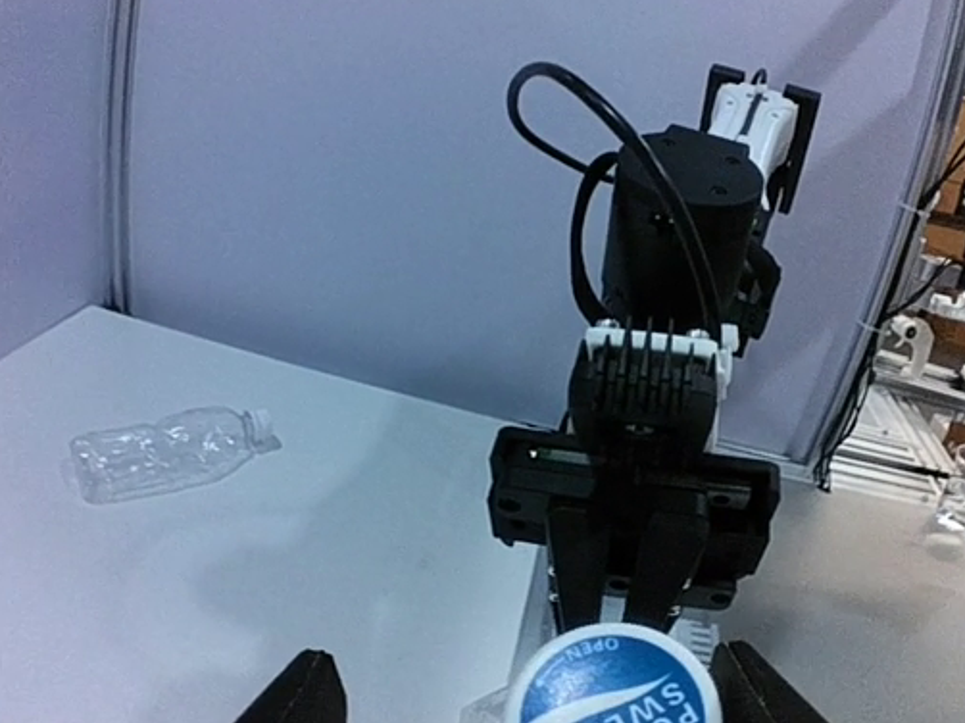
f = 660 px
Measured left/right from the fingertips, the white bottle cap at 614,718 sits 1.6 cm right.
